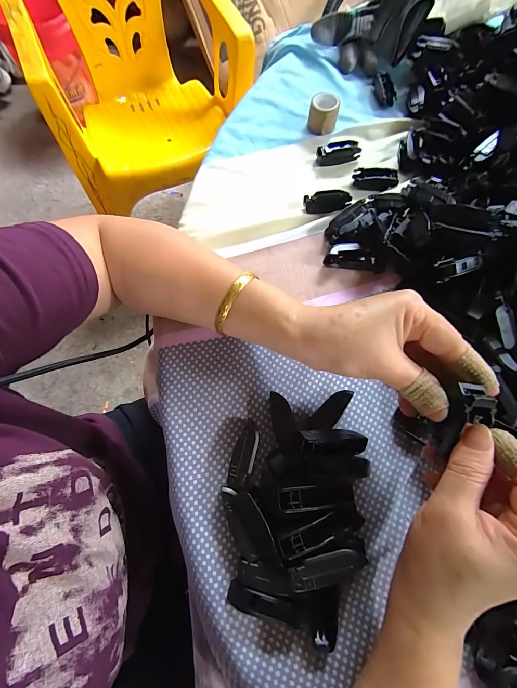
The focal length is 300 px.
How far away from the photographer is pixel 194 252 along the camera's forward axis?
0.825 feet

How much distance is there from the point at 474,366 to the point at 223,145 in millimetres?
354

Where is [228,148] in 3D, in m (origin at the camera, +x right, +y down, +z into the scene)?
(-0.037, -0.227, 0.375)

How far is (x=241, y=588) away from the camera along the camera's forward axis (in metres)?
0.203

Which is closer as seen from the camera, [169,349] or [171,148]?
[169,349]

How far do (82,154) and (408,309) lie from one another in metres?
1.016

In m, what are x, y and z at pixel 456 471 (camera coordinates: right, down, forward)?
(0.112, 0.074, 0.172)

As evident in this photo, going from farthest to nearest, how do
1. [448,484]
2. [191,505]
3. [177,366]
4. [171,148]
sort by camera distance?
[171,148] > [177,366] > [191,505] > [448,484]

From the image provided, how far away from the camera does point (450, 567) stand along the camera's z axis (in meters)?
0.154

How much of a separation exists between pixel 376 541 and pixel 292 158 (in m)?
0.399

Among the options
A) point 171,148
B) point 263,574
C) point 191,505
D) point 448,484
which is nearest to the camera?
point 448,484

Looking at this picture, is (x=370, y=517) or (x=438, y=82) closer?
(x=370, y=517)

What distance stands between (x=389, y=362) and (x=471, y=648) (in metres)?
0.219

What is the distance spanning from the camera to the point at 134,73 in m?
1.073

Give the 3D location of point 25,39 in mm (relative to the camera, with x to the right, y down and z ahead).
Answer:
(-586, -754, 800)

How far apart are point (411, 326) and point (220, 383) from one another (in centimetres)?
15.6

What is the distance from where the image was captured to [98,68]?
3.420 feet

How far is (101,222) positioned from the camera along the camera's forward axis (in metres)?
0.265

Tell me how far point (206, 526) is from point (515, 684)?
9.12 inches

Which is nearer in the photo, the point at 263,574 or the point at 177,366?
the point at 263,574

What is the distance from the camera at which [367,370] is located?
0.646 feet

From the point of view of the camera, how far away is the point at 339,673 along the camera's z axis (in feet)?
0.652

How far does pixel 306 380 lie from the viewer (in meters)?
0.273
